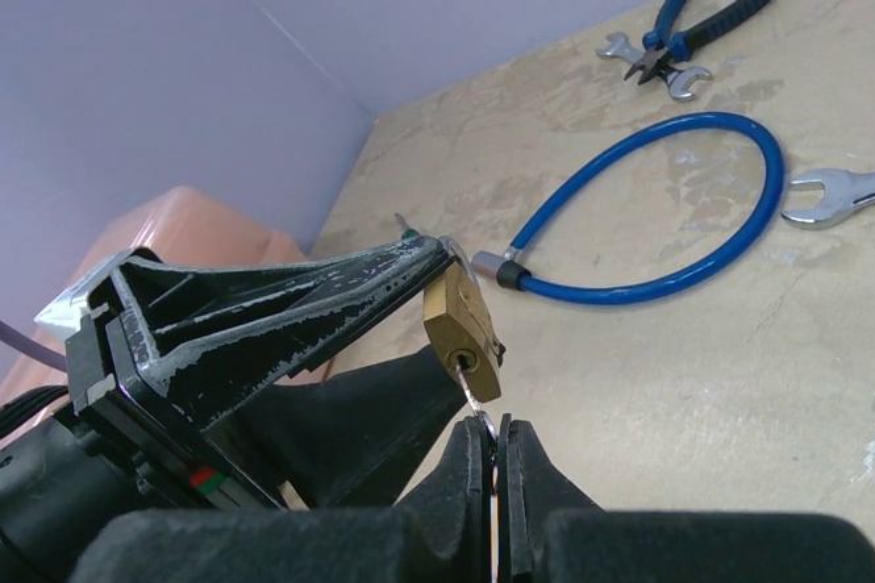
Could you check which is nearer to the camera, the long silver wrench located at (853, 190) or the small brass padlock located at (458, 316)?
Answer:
the small brass padlock
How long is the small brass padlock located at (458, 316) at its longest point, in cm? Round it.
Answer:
4 centimeters
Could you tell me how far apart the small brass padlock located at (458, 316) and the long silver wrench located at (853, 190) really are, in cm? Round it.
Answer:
31 centimeters
